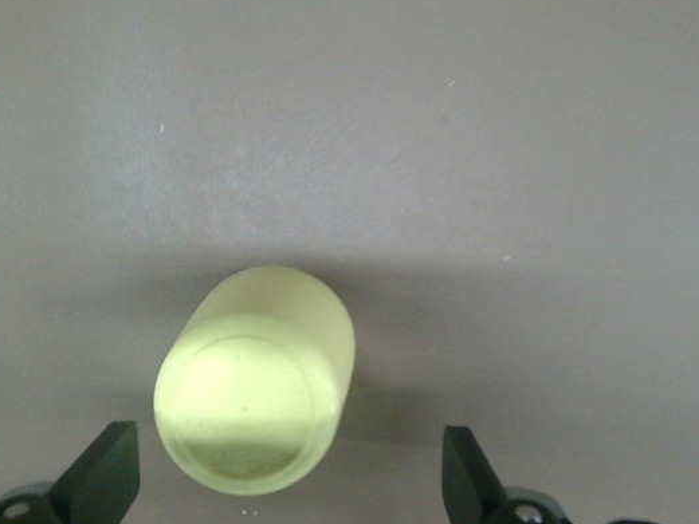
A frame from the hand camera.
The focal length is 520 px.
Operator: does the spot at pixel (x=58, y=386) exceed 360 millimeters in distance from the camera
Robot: No
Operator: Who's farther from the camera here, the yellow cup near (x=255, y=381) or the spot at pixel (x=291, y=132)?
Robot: The spot at pixel (x=291, y=132)
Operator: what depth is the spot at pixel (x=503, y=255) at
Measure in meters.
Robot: 0.238 meters
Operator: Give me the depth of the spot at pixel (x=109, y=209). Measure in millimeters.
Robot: 227 millimeters
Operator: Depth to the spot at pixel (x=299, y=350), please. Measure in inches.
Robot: 6.1 inches
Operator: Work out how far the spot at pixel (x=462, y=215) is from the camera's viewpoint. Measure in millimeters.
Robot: 236 millimeters
